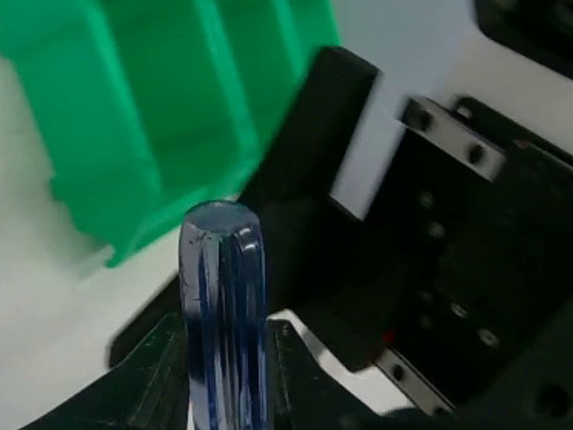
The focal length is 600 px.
[INFO] depth of point [147, 227] (cm): 37
[INFO] depth of point [205, 329] (cm): 12
[INFO] depth of point [184, 184] (cm): 45
[INFO] depth of point [225, 384] (cm): 13
[INFO] depth of point [174, 210] (cm): 40
[INFO] depth of point [87, 67] (cm): 33
[INFO] point [0, 359] distance to camera (cm): 31
